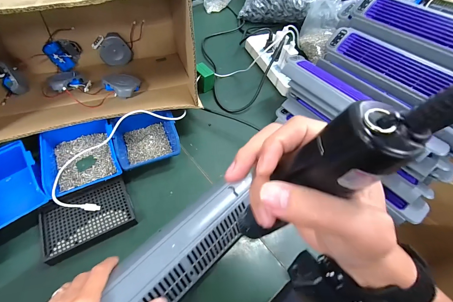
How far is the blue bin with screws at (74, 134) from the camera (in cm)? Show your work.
Edges: (41, 181), (119, 164)
Physical span ≈ 14.6 cm
Span in pixels = √((119 - 41)² + (181 - 164)²) = 80 px
Focal length ≈ 230 px
Depth = focal length · physical span / span in pixels = 230 · 14.6 / 80 = 42.0 cm
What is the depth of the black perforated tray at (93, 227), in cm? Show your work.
Edges: (41, 239), (129, 196)
Physical span ≈ 16.2 cm
Span in pixels = √((129 - 41)² + (239 - 196)²) = 98 px
Depth = focal length · physical span / span in pixels = 230 · 16.2 / 98 = 38.0 cm
